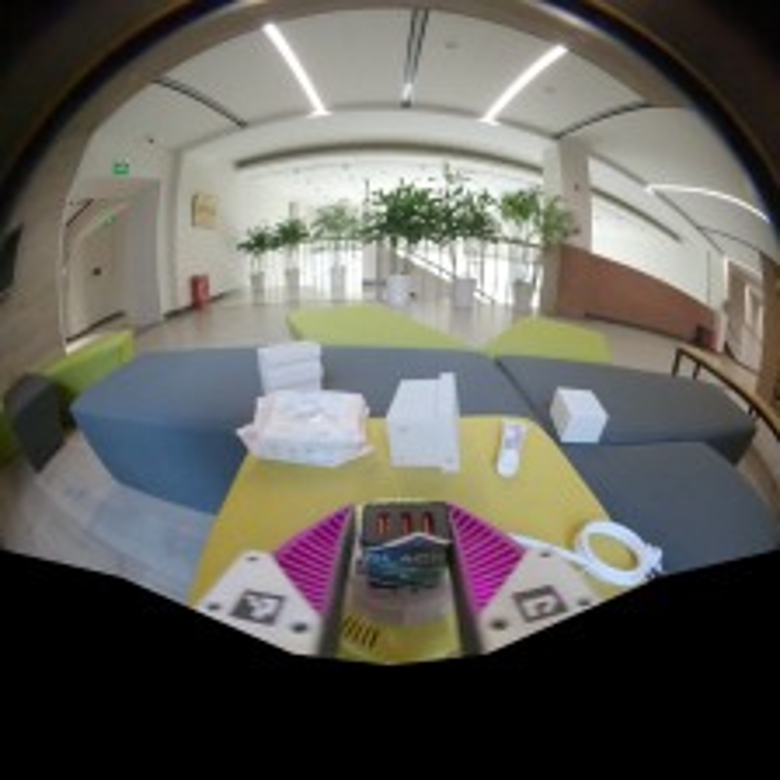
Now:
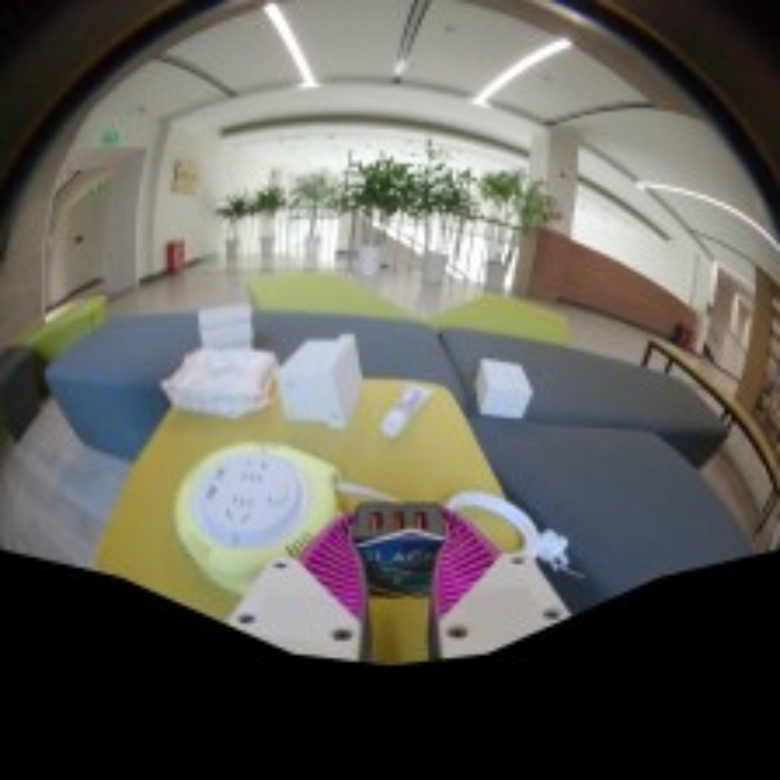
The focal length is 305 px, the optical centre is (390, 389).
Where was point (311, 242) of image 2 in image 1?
[336, 273]
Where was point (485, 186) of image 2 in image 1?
[505, 206]
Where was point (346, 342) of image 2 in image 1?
[448, 382]
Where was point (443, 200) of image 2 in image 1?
[467, 224]
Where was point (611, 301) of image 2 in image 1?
[634, 311]
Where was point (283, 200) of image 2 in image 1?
[305, 232]
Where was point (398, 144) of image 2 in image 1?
[413, 170]
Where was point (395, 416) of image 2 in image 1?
[508, 455]
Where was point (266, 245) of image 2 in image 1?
[291, 278]
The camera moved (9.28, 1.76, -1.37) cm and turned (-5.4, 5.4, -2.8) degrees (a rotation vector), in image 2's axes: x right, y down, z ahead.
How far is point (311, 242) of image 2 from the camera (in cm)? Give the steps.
Same point in image 1: (336, 273)
Lens distortion: too large to triangulate
Depth: about 487.2 cm
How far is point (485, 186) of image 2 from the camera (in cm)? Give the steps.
Same point in image 1: (505, 206)
Lens distortion: too large to triangulate
Depth: about 315.9 cm
